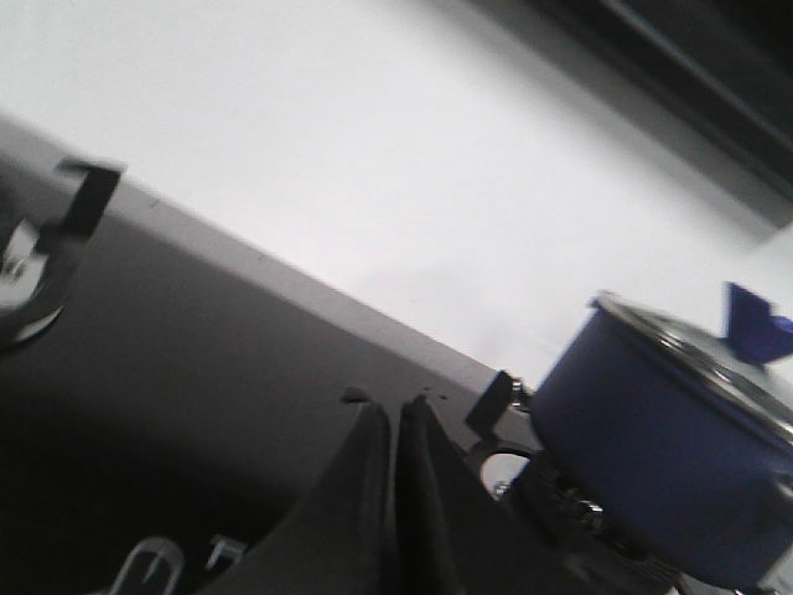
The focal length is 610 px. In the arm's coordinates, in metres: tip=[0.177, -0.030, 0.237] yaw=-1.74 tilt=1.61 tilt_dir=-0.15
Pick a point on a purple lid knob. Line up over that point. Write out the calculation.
Purple lid knob: pixel (758, 335)
Where the gripper would land: below the picture
Gap right in the picture ≈ 0.206 m
Gap up in the picture ≈ 0.204 m
Picture right, in the arm's axes = (cos(yaw), sin(yaw)) = (cos(-1.74), sin(-1.74)) = (-0.168, -0.986)
Picture up, in the arm's axes = (-sin(yaw), cos(yaw)) = (0.986, -0.168)
Move = gap right × picture right + gap up × picture up = 0.206 × (-0.168, -0.986) + 0.204 × (0.986, -0.168) = (0.167, -0.237) m
New position = tip + move = (0.177, -0.030) + (0.167, -0.237) = (0.344, -0.267) m
Distance to move = √(0.167² + (-0.237)²) = 0.290 m
Lined up before the move (within 0.02 m)? 0.290 ≥ 0.02, so no
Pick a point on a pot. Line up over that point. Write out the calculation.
Pot: pixel (667, 415)
Where the gripper would land: below the picture
Gap right in the picture ≈ 0.162 m
Gap up in the picture ≈ 0.162 m
Picture right, in the arm's axes = (cos(yaw), sin(yaw)) = (cos(-1.74), sin(-1.74)) = (-0.168, -0.986)
Picture up, in the arm's axes = (-sin(yaw), cos(yaw)) = (0.986, -0.168)
Move = gap right × picture right + gap up × picture up = 0.162 × (-0.168, -0.986) + 0.162 × (0.986, -0.168) = (0.133, -0.187) m
New position = tip + move = (0.177, -0.030) + (0.133, -0.187) = (0.310, -0.217) m
Distance to move = √(0.133² + (-0.187)²) = 0.229 m
Lined up before the move (within 0.02 m)? 0.229 ≥ 0.02, so no
